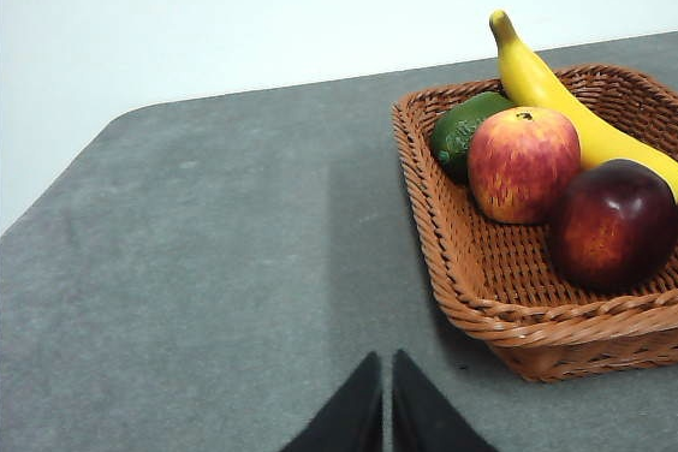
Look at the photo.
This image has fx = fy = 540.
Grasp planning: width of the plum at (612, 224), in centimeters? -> 5.9
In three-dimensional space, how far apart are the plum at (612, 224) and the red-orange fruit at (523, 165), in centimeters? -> 7.2
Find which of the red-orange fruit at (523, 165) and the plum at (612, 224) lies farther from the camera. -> red-orange fruit
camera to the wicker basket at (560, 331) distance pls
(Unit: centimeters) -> 20.5
